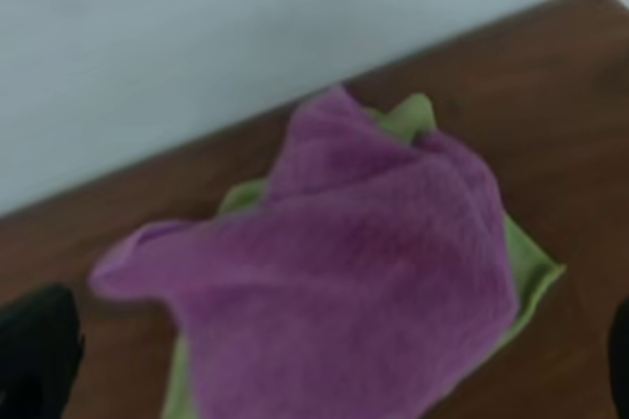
[request] Am I to the right of the green cloth at (409, 120), meaning I should slide left? Return a boolean.
[reply] False
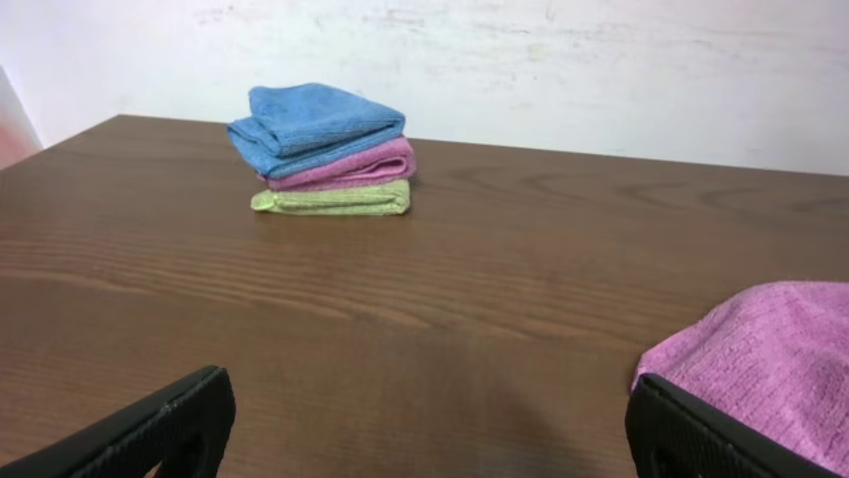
[request] Am I to the right of the green cloth at (381, 199), meaning I should slide left? Return a boolean.
[reply] True
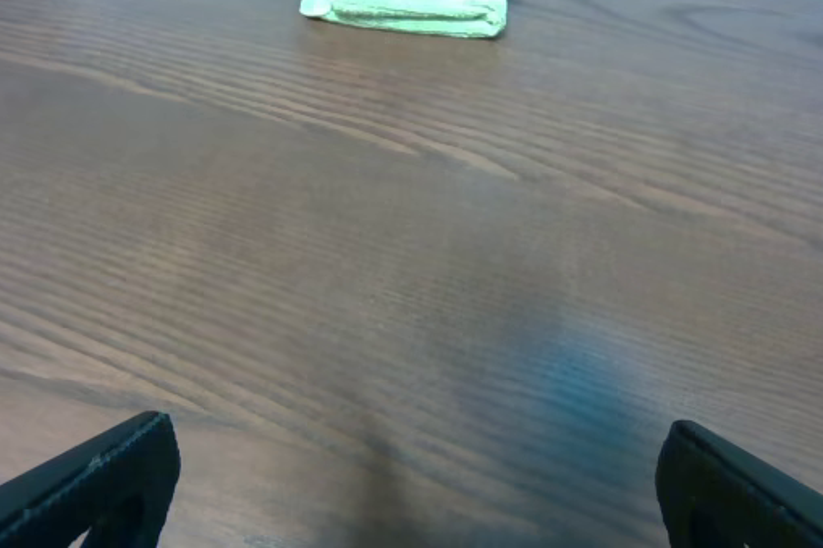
[request] Am I to the right of the green cloth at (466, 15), meaning I should slide left? Return a boolean.
[reply] False
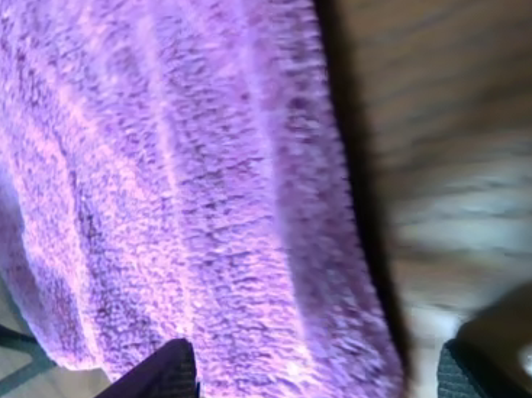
[request] Am I to the right of the purple cloth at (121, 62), meaning I should slide left? Return a boolean.
[reply] True
